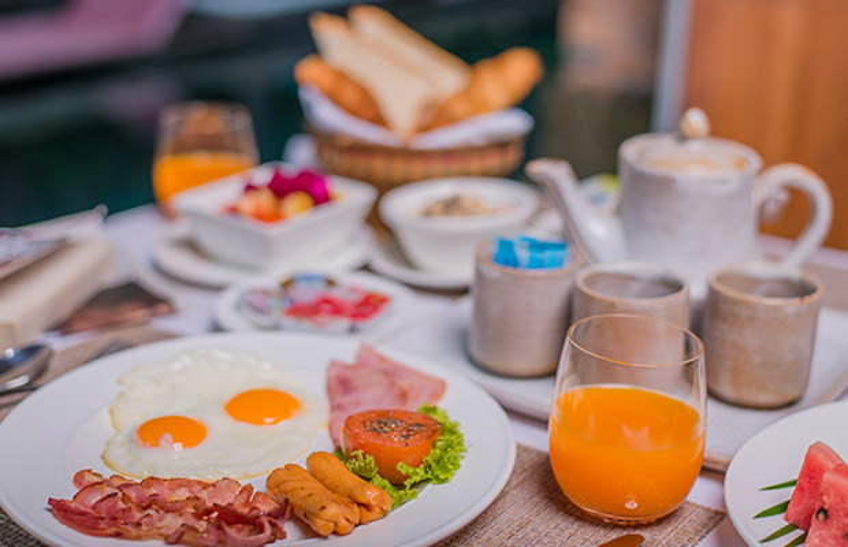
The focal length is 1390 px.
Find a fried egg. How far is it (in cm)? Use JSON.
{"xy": [212, 416], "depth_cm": 89.3}
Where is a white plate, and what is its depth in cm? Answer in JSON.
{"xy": [224, 272], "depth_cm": 114.9}
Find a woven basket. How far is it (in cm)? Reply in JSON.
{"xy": [415, 162], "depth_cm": 123.3}
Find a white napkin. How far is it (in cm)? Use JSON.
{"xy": [421, 141], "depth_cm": 125.3}
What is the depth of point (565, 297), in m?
0.948
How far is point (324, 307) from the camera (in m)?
1.043
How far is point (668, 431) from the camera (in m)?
0.801
